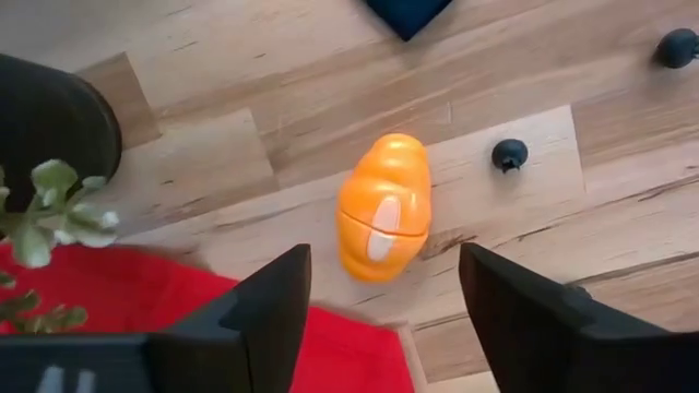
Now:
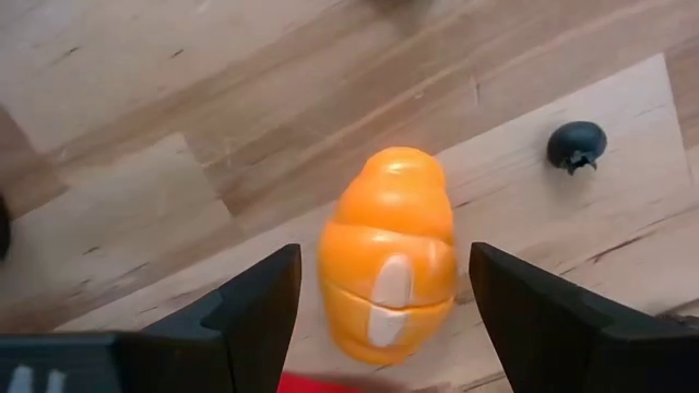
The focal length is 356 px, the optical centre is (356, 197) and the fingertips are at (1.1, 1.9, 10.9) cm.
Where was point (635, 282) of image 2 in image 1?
[547, 259]
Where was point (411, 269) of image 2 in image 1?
[399, 208]
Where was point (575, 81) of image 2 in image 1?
[514, 113]
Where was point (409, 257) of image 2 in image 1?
[398, 199]
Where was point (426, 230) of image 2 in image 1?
[411, 185]
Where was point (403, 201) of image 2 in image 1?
[398, 165]
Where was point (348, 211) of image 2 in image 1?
[362, 169]
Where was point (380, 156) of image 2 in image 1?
[385, 138]
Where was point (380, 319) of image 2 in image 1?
[377, 238]
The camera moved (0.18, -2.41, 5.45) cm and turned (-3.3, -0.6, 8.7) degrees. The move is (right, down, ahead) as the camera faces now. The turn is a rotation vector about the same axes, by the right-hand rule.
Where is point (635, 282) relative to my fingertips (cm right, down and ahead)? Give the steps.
Match in image 1: (547, 259)
Lens distortion: small
Without the rotation = (547, 259) rotated by (3.3, 0.6, -8.7) degrees = (556, 209)
Disparity in x = 556 - 635 = -79 px
Pixels from centre = 556 - 356 = 200 px
Depth = (focal length × move right - pixels from centre × move ahead) / disparity = (356 × 0.18 - 200 × 5.45) / (-79) = (64.08 - 1090) / (-79) = -1025.92 / (-79) = 13.0 cm
Right of the camera = (x - centre x) × depth / focal length = (635 - 356) × 13.0 / 356 = 10.2 cm
Down from the camera = (y - centre y) × depth / focal length = (282 - 197) × 13.0 / 356 = 3.1 cm
Offset = (right, down, depth) - fingertips = (10.2, 3.1, 13.0) - (1.1, 1.9, 10.9) = (9.1, 1.2, 2.1) cm
If I closed now, would that point be between the fingertips? no
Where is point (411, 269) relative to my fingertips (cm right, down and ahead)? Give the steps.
Match in image 1: (399, 208)
Lens distortion: small
Without the rotation = (399, 208) rotated by (3.3, 0.6, -8.7) degrees = (402, 181)
Disparity in y = 181 - 269 = -88 px
Pixels from centre = 181 - 197 = -16 px
Depth = (focal length × move down - pixels from centre × move ahead) / disparity = (356 × (-2.41) - (-16) × 5.45) / (-88) = (-857.96 - (-87.2)) / (-88) = -770.76 / (-88) = 8.8 cm
Right of the camera = (x - centre x) × depth / focal length = (411 - 356) × 8.8 / 356 = 1.4 cm
Down from the camera = (y - centre y) × depth / focal length = (269 - 197) × 8.8 / 356 = 1.8 cm
Offset = (right, down, depth) - fingertips = (1.4, 1.8, 8.8) - (1.1, 1.9, 10.9) = (0.3, -0.1, -2.1) cm
If I closed now, would that point be between the fingertips? yes
